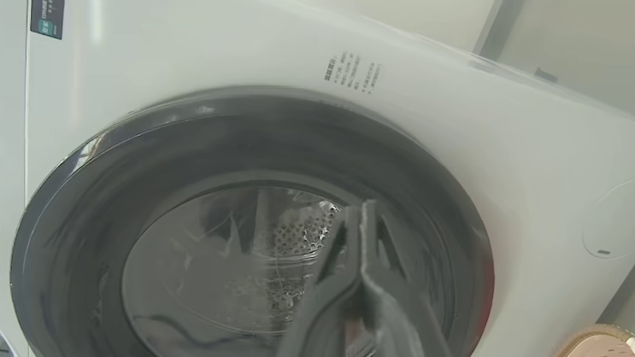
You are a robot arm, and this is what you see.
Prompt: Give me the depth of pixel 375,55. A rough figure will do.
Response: That's 35 centimeters.

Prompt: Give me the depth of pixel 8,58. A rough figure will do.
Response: That's 34 centimeters.

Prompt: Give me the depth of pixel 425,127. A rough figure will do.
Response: That's 39 centimeters.

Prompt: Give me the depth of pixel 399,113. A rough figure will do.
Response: That's 38 centimeters.

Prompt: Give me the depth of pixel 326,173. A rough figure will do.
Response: That's 36 centimeters.

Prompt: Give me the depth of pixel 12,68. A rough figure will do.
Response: That's 34 centimeters.

